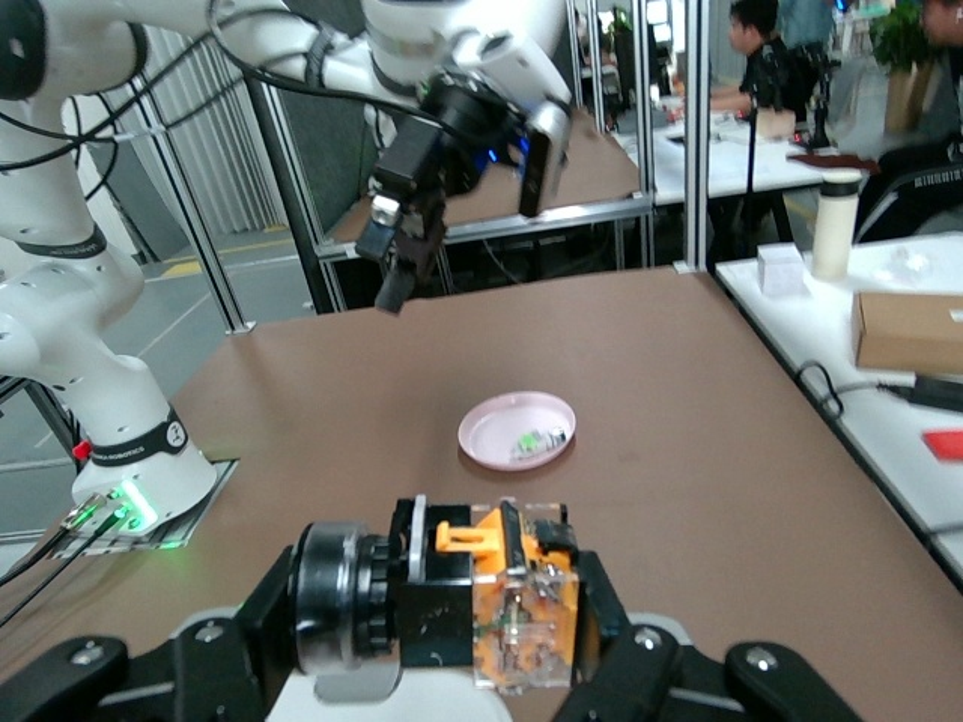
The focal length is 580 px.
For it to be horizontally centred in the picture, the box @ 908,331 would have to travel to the left.
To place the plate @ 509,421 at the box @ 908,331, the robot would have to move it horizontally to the right in the image.
